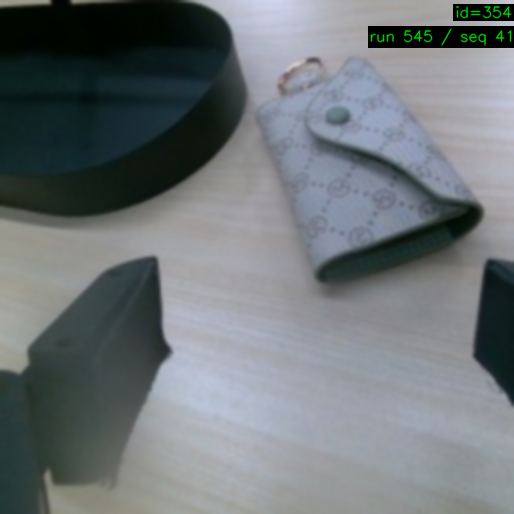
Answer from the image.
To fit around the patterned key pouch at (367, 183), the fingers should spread 5.9 cm.
